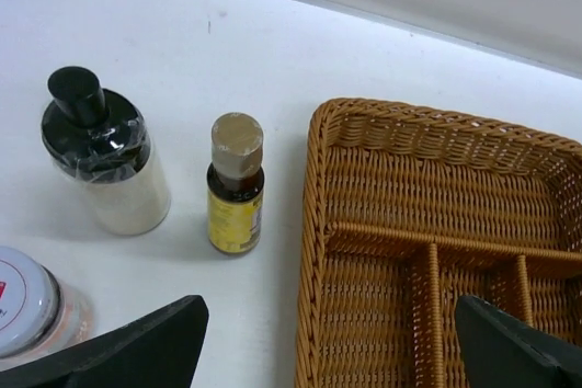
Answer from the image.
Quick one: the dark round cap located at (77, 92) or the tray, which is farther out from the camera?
the tray

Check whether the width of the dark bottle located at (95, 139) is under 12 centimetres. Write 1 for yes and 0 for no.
1

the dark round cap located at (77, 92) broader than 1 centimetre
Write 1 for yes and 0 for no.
1

